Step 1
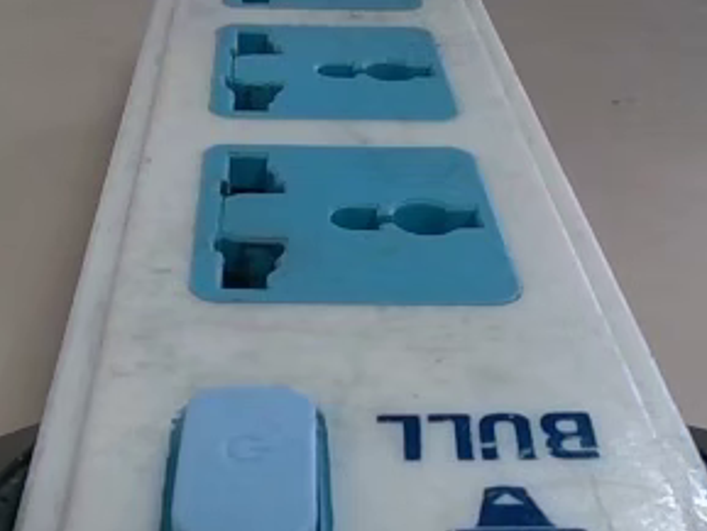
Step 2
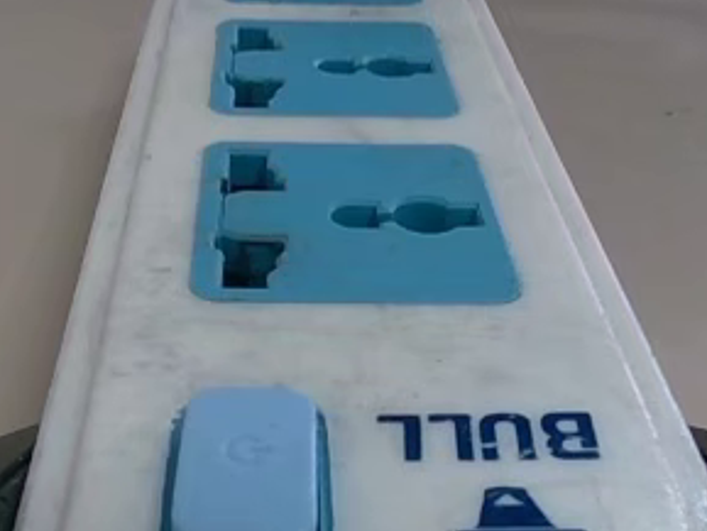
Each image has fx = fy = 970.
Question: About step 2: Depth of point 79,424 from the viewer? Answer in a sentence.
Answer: The camera is 7.9 centimetres from point 79,424.

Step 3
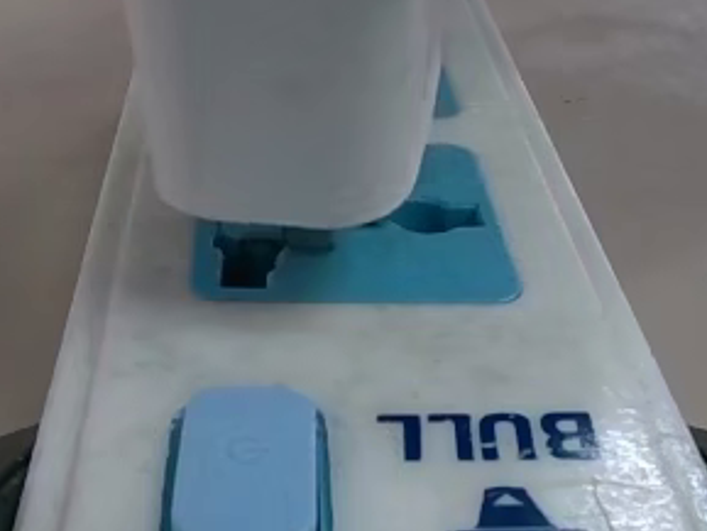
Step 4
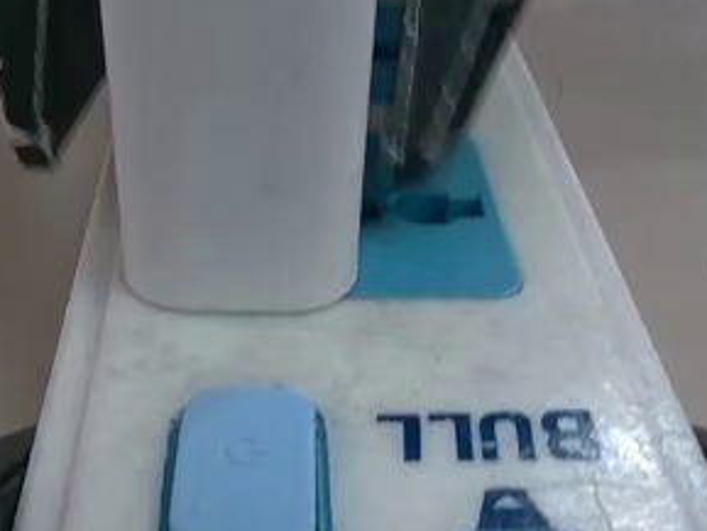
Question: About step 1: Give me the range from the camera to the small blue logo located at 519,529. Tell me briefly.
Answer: 7.2 centimetres.

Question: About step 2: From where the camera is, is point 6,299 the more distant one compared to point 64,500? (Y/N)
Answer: Y

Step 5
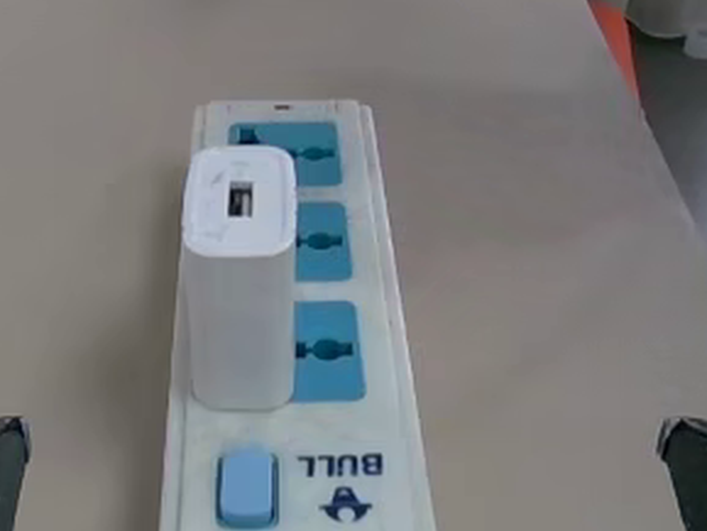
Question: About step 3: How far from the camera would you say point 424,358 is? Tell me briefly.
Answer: Depth: 9.0 centimetres.

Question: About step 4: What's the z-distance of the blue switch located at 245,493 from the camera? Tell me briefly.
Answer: 7.0 centimetres or so.

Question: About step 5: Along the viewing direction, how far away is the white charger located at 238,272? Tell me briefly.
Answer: Close to 19.0 centimetres.

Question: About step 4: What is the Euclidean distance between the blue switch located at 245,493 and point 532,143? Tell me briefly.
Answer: ~6.8 centimetres

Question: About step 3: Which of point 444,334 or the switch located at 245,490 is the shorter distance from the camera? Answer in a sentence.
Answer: The closer one is the switch located at 245,490.

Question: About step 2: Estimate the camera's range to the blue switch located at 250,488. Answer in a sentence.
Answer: I'd say 7.0 centimetres.

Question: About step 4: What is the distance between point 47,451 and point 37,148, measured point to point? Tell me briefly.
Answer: Estimated: 3.5 centimetres.

